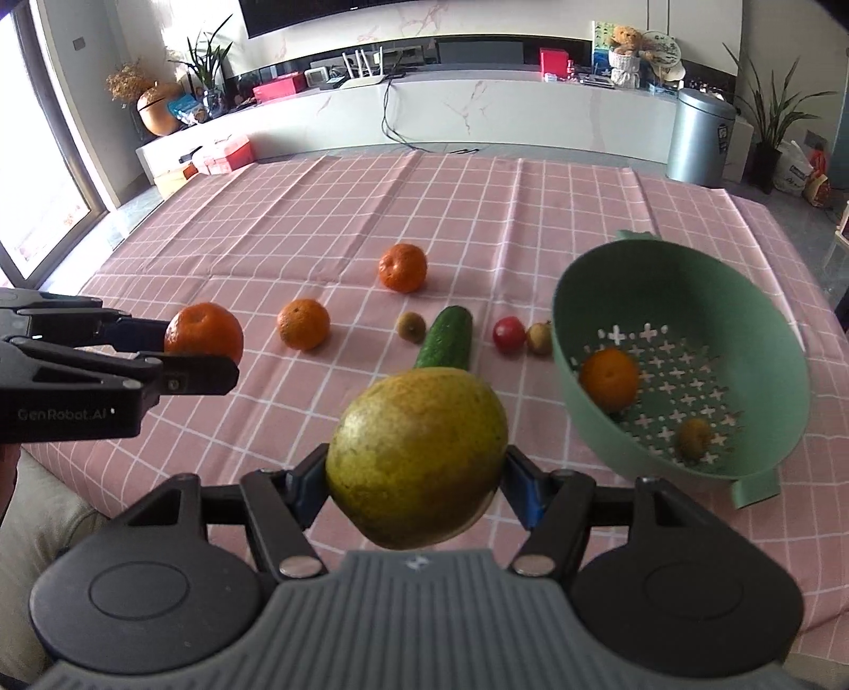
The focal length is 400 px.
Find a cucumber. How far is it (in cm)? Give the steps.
Position in the image: (446, 346)
Edge pixels: (425, 336), (471, 338)
Apparent span = √((471 − 425)² + (338 − 336)²) = 46 px
Actual span ≈ 3.5 cm
Distance = focal length × actual span / apparent span = 400 × 3.5 / 46 = 30.4 cm
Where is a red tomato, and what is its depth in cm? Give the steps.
Position in the image: (508, 334)
Edge pixels: (503, 318), (514, 352)
Apparent span = √((514 − 503)² + (352 − 318)²) = 36 px
Actual span ≈ 2.8 cm
Distance = focal length × actual span / apparent span = 400 × 2.8 / 36 = 31.1 cm
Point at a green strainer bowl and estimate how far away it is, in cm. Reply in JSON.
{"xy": [717, 355], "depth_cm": 26.9}
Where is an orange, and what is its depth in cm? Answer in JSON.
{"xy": [201, 329], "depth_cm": 17.1}
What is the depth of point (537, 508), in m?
0.091
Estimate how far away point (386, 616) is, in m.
0.045
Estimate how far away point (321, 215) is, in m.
0.503
